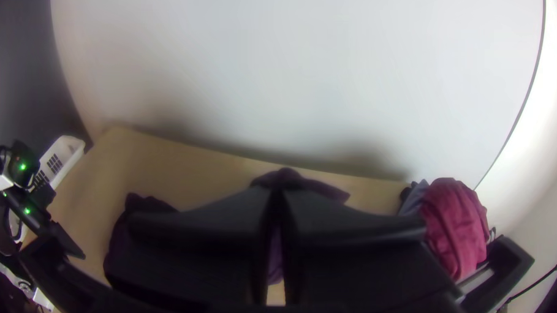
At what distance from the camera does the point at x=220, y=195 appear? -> 47.5 centimetres.
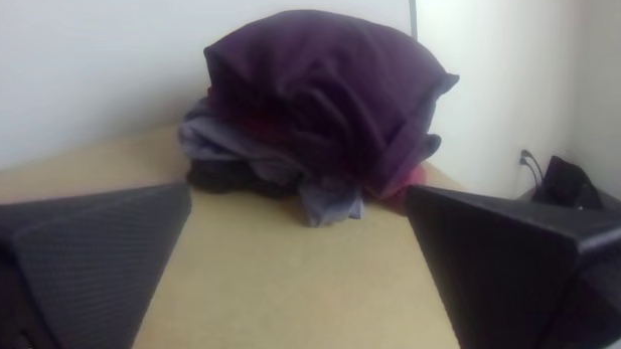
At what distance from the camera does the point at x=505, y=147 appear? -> 110.1 centimetres.
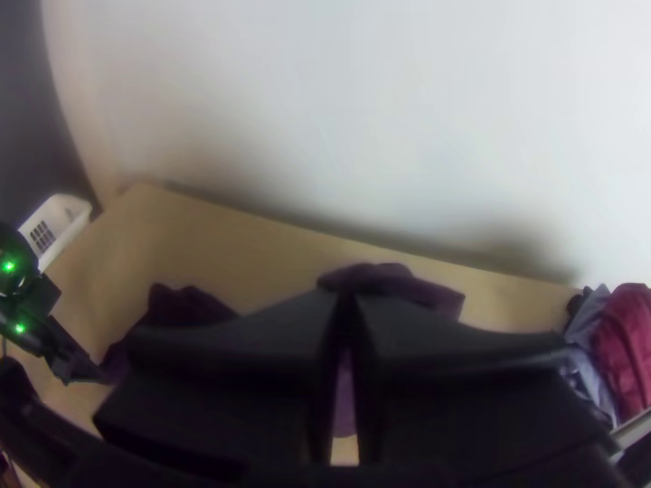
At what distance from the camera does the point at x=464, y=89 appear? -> 40.2 centimetres.
